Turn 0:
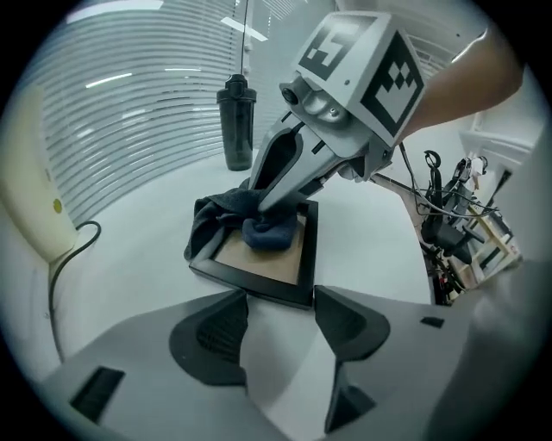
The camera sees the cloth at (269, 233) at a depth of 13 cm.
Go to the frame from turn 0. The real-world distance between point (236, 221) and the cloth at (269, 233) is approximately 4 cm.
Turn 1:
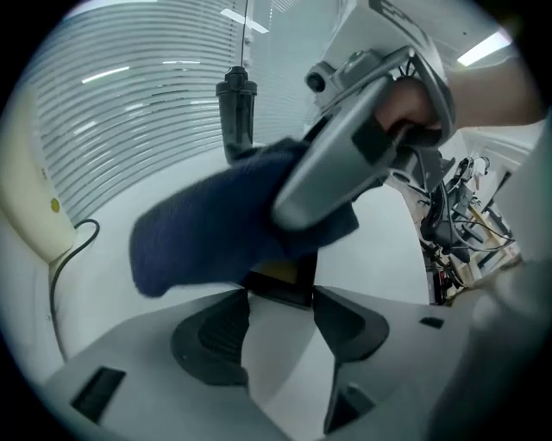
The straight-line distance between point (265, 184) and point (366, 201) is 25 cm.
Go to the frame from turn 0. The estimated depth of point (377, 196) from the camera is 28 cm.
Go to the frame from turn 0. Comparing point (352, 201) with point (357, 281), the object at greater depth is point (352, 201).
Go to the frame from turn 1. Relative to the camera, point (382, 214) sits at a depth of 21 cm.
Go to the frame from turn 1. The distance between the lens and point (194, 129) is 32 cm.
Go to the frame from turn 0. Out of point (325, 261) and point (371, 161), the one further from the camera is point (325, 261).
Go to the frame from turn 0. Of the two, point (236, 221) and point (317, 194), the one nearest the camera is point (236, 221).
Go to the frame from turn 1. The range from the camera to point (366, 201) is 24 cm.
